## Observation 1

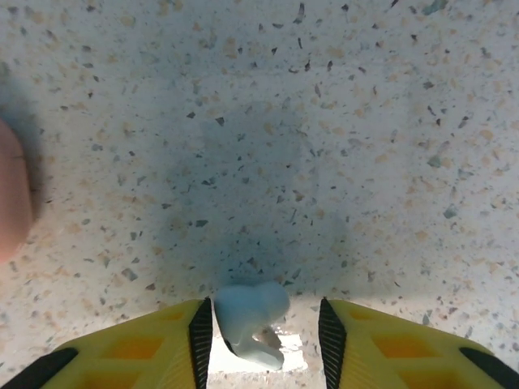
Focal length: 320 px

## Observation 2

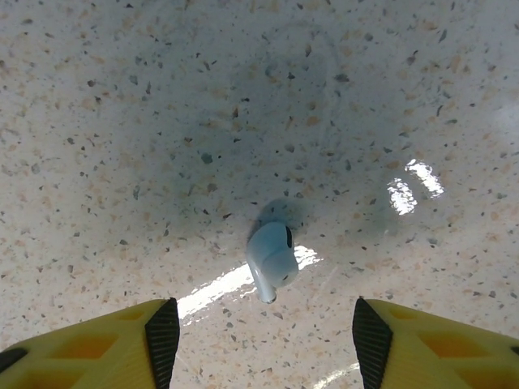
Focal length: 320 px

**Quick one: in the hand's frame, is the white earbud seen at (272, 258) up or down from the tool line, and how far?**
0.7 centimetres up

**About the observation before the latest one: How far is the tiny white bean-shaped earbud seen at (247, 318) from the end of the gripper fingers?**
0.8 centimetres

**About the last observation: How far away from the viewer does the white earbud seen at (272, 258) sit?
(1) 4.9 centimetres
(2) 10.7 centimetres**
(2) 10.7 centimetres

